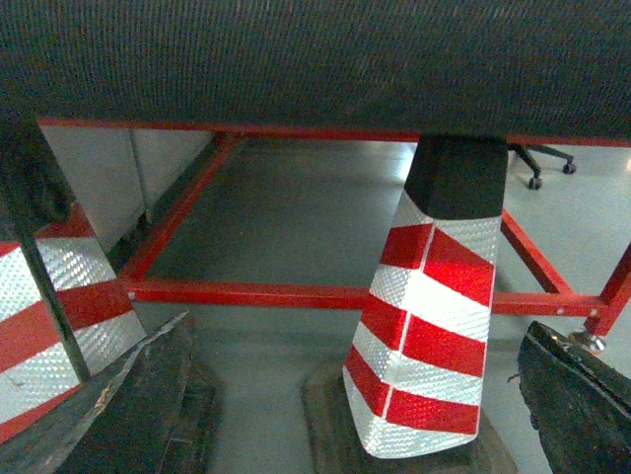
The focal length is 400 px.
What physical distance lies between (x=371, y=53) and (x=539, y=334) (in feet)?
0.29

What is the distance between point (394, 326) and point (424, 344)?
0.05 m

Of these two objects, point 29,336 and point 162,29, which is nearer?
point 162,29

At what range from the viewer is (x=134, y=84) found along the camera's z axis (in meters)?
0.12

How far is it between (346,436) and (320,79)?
75.7 centimetres

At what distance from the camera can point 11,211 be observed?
1.387 ft

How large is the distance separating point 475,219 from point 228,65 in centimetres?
44.1

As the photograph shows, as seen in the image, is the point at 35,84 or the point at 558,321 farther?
the point at 558,321

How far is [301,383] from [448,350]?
41.2 centimetres

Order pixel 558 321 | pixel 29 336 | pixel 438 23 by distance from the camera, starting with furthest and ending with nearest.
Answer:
pixel 558 321
pixel 29 336
pixel 438 23

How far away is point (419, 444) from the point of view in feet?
2.13

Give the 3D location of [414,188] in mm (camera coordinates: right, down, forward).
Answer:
(119, -77, 527)

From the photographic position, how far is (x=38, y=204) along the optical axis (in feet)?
1.49

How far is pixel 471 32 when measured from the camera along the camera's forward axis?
0.11m

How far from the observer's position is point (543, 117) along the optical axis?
5.21 inches

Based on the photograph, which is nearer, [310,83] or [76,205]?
[310,83]

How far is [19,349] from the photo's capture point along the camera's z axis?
483mm

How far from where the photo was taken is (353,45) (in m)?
0.11

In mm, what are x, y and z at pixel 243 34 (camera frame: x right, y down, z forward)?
(-23, -60, 113)

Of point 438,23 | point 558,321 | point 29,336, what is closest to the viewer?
point 438,23

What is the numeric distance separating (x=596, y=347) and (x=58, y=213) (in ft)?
3.79

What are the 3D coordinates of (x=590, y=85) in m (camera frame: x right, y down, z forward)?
(0.082, -0.050, 0.122)

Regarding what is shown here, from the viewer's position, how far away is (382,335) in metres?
0.61
